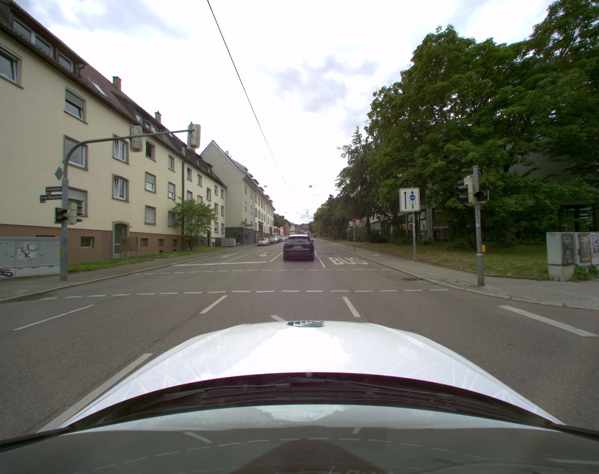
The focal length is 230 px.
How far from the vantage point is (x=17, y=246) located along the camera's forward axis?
9335mm

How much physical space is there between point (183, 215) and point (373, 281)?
21812 millimetres

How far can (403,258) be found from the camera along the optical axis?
13.5 metres

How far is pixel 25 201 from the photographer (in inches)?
444

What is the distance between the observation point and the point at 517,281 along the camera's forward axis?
6840 mm

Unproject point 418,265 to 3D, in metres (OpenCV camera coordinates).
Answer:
(5.66, 1.33, 10.73)

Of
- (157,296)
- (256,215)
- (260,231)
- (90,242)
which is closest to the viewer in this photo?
(157,296)

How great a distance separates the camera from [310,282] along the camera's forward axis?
7.67 m

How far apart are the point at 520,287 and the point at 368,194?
15.7 m

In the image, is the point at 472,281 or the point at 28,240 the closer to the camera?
the point at 472,281

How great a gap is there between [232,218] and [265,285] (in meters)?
34.0

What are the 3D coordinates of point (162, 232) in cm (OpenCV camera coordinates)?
(-1320, -45, 2187)

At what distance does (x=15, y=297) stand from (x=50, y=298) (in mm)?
955

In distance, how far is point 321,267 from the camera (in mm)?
11139

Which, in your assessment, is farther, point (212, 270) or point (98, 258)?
point (98, 258)

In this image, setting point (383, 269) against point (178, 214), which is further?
point (178, 214)

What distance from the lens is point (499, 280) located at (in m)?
6.87

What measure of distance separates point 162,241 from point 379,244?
22504mm

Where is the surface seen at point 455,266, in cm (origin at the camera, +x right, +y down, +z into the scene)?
(663, 123, 952)

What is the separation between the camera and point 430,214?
22.3 meters

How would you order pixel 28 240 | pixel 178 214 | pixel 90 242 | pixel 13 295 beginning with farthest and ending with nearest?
pixel 178 214, pixel 90 242, pixel 28 240, pixel 13 295

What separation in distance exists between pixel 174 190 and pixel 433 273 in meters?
24.8

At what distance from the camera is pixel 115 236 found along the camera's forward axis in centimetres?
1719
